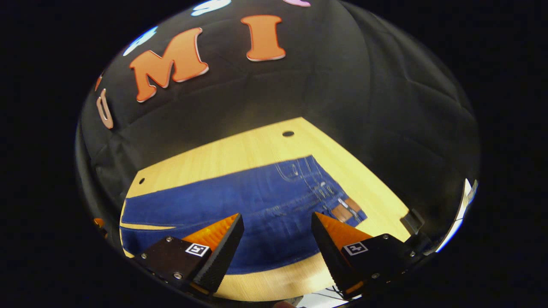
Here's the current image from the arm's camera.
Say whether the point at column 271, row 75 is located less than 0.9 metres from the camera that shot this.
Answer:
yep
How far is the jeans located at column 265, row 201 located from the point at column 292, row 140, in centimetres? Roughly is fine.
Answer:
36 centimetres
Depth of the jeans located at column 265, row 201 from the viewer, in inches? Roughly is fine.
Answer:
13 inches
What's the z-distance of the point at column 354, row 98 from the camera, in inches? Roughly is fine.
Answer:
24 inches
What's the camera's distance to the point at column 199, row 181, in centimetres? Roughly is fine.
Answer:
45 centimetres
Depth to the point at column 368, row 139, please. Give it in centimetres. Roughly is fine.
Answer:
64 centimetres
